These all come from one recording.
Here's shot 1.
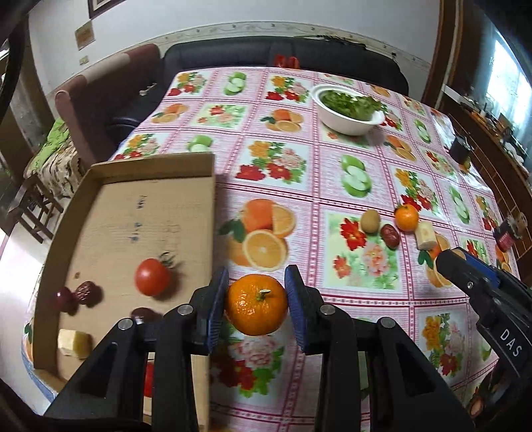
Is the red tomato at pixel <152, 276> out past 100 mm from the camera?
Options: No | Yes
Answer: Yes
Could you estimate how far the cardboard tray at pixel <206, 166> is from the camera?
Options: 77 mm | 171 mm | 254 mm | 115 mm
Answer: 254 mm
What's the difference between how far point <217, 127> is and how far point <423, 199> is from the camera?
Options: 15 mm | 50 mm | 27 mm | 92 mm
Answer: 92 mm
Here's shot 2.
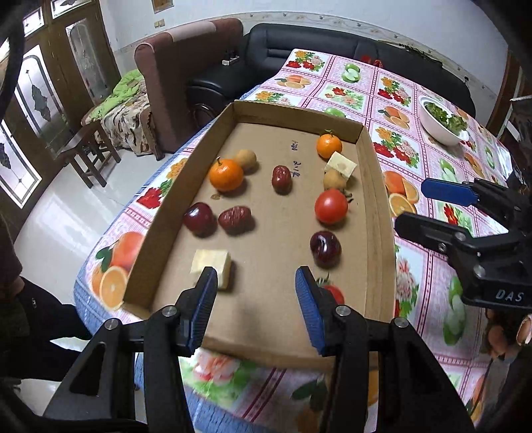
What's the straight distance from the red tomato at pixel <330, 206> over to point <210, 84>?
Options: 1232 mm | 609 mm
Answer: 1232 mm
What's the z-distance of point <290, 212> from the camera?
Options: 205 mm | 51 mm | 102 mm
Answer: 205 mm
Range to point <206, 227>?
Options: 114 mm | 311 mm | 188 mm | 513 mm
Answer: 188 mm
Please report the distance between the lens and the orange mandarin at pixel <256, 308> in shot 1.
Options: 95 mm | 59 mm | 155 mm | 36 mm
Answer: 95 mm
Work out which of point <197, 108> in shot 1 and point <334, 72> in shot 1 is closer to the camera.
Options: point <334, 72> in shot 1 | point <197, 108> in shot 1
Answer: point <197, 108> in shot 1
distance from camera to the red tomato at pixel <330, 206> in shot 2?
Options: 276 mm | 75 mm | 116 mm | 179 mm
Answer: 179 mm
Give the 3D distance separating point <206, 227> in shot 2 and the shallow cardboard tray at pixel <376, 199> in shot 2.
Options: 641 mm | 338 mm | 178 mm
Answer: 178 mm
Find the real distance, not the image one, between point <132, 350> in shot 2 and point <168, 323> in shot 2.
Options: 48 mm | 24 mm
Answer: 24 mm
